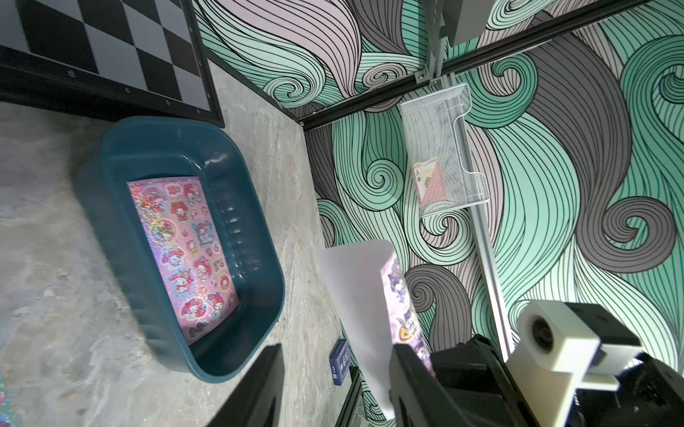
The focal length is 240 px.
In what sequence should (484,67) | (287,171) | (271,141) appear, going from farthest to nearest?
(484,67) → (287,171) → (271,141)

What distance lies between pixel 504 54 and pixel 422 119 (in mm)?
248

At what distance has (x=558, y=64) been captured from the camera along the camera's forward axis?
0.568m

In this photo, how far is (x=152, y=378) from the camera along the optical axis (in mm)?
233

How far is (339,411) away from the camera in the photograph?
57.3cm

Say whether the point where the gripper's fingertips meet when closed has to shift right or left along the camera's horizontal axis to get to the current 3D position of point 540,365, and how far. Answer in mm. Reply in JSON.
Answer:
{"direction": "right", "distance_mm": 133}

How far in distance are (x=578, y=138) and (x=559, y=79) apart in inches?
5.43

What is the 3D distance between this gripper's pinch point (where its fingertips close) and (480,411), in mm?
148

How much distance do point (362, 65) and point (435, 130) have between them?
23.4 centimetres

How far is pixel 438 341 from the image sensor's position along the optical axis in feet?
2.228

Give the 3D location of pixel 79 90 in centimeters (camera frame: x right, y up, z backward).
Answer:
(-20.6, 9.6, -19.1)

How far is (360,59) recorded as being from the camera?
0.556 metres

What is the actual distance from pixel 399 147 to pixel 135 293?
650mm

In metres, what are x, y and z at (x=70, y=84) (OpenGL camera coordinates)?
(-0.207, 0.097, -0.186)

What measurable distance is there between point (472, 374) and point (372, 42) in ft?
1.873

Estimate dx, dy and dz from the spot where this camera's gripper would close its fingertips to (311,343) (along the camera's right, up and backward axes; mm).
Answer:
(-57, -206, -425)

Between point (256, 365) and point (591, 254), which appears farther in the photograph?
point (591, 254)

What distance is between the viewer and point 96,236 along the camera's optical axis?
21.4 cm

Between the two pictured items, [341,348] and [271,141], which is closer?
[271,141]

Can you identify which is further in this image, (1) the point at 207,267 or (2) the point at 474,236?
(2) the point at 474,236

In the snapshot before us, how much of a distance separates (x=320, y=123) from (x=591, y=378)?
725 millimetres

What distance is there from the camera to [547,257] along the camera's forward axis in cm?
59.1

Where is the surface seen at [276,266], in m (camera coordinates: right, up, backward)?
(-0.089, -0.067, -0.350)

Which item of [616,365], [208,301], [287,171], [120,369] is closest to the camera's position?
[616,365]

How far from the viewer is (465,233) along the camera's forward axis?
0.647 meters

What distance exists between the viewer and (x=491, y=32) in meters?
0.552

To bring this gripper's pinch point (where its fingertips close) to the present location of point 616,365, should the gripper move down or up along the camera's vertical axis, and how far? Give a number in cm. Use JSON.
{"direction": "down", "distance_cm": 3.3}
